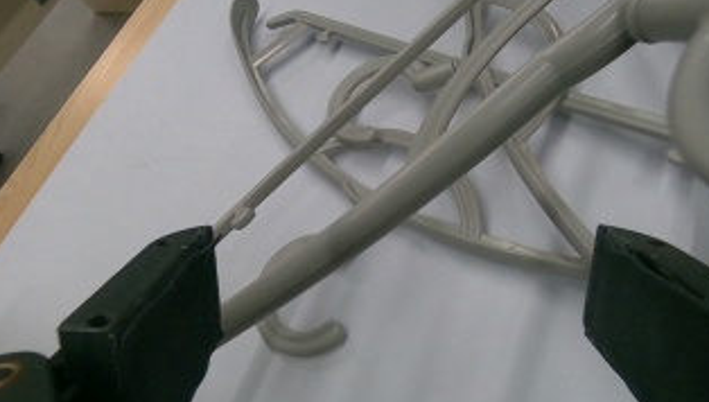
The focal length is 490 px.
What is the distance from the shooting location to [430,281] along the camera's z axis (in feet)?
0.769

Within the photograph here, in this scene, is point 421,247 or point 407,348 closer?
point 407,348

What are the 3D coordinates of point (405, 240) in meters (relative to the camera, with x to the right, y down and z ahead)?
(0.026, 0.020, 0.251)

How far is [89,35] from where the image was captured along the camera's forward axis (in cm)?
188.5

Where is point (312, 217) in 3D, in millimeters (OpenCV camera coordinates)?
(-24, 10, 279)

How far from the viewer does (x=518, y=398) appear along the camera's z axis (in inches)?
7.66

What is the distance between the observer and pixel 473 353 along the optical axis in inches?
8.26

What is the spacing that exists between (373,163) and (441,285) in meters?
0.086

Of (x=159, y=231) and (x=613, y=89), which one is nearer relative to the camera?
(x=613, y=89)

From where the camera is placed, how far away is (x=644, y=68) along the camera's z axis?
25.3 centimetres

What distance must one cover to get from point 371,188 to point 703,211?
155 millimetres

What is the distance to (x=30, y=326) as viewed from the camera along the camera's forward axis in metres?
0.317

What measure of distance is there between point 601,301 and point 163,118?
358 millimetres

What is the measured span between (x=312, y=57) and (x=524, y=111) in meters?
0.281

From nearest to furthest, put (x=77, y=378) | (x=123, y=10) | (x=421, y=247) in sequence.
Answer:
(x=77, y=378) → (x=421, y=247) → (x=123, y=10)

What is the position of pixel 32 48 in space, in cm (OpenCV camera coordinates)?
(-130.7, -61.8, 200.7)

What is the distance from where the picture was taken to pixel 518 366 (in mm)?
201

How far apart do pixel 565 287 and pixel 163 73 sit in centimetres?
35.3

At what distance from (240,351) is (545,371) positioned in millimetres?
148

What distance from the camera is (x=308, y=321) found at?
0.809 ft

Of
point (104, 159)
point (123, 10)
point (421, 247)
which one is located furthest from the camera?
point (123, 10)

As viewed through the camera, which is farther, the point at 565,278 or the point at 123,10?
the point at 123,10

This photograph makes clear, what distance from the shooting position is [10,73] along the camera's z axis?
1.961 metres
